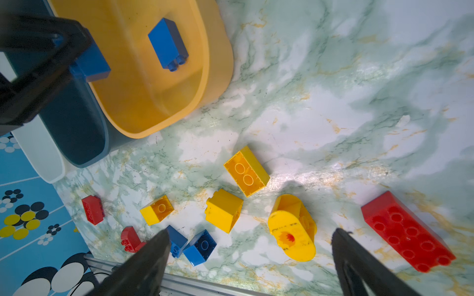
Operator: Using screen coordinates where y increases downward, is the dy needed to move a cursor from the blue brick at (x=165, y=37) to the rounded yellow lego at (x=292, y=225) positive or negative?
Robot: Positive.
Operator: If you number the objects in this photo along a horizontal line so that the blue brick at (x=165, y=37) gets a smaller number than the rounded yellow lego at (x=292, y=225), do you start counting from the right or left?
Robot: Left.
Operator: If the blue brick at (x=165, y=37) is struck on the side facing away from the rounded yellow lego at (x=292, y=225), which way does it get knocked from the camera's view, right or left?
Robot: Right.
